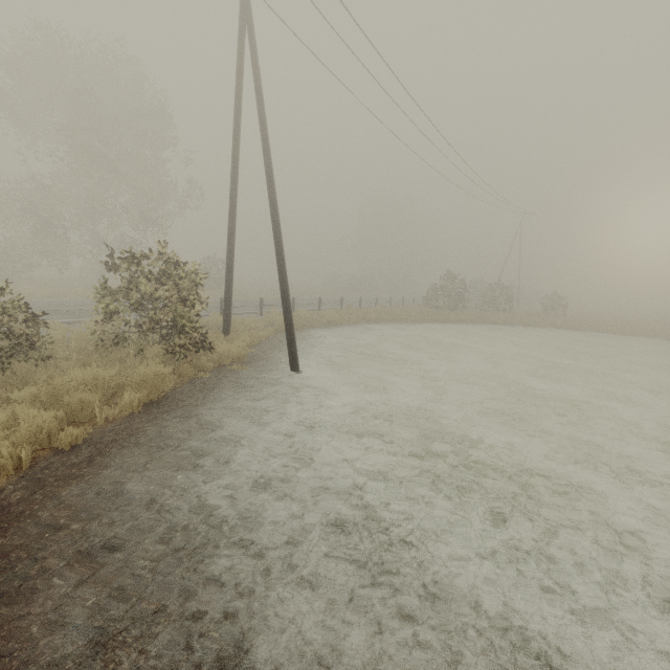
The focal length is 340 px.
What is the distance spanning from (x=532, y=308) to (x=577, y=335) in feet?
68.5

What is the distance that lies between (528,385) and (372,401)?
5.95 m

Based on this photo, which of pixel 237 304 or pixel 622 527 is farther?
pixel 237 304

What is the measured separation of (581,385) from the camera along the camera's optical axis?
11328 mm

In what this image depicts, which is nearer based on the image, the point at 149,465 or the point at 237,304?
the point at 149,465

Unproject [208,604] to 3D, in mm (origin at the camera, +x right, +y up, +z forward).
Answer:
(-1094, -2337, 2904)

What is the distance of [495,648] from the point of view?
2.79 meters

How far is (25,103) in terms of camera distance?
24.0 metres

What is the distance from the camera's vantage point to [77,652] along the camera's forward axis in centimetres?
246

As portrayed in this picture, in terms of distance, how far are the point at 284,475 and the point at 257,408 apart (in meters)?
2.40

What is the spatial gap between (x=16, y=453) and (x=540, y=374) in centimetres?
1429

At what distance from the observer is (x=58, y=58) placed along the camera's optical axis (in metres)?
23.6

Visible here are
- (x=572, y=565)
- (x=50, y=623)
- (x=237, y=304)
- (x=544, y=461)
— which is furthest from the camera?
(x=237, y=304)

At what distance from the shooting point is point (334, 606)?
3006 millimetres

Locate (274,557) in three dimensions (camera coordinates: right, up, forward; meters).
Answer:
(-0.62, -2.29, 3.45)

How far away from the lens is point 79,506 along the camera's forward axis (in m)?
3.85

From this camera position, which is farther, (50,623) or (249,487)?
(249,487)

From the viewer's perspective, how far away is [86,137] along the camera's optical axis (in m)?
22.8

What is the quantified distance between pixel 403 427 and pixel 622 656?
4238 millimetres

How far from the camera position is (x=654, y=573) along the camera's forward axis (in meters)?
3.77

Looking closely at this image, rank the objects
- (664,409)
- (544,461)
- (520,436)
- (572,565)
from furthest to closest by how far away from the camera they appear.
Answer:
(664,409)
(520,436)
(544,461)
(572,565)

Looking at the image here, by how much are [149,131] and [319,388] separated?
28.5m
